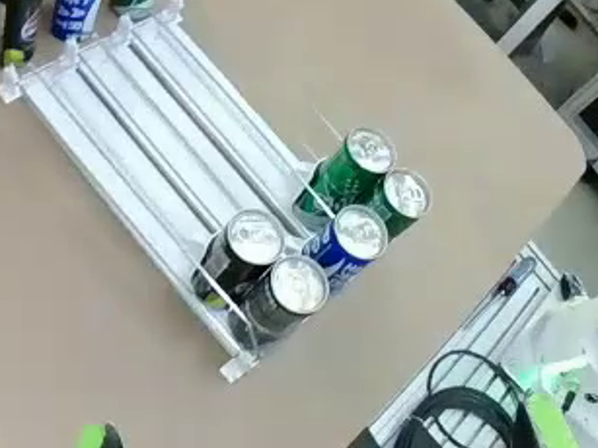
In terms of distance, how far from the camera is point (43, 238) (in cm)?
63.1

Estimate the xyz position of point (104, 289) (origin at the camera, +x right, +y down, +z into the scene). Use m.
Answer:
(-0.180, 0.061, 0.636)

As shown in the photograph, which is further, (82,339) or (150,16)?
(150,16)

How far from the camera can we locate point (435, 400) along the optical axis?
0.903 meters

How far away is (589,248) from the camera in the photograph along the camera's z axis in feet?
7.602

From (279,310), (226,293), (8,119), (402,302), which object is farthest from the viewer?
(402,302)

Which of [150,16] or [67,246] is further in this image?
[150,16]

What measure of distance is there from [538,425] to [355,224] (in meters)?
0.487

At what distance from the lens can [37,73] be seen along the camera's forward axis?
690 mm

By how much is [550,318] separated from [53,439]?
75.1cm

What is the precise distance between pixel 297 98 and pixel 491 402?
494 mm

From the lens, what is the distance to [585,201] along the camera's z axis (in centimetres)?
241.9

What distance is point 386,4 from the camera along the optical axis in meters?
0.994

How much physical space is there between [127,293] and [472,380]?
530 mm

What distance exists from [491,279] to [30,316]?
539 millimetres

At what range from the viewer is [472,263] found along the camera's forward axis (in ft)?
2.765

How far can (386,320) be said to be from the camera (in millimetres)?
755

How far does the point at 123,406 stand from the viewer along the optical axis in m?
0.598

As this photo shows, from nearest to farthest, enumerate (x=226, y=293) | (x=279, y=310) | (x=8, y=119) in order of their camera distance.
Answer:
(x=279, y=310) < (x=226, y=293) < (x=8, y=119)

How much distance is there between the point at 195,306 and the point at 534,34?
7.741 ft

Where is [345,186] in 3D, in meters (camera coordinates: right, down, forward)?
(0.045, -0.036, 0.674)

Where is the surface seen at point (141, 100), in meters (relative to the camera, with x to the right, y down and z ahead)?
(-0.168, -0.132, 0.735)
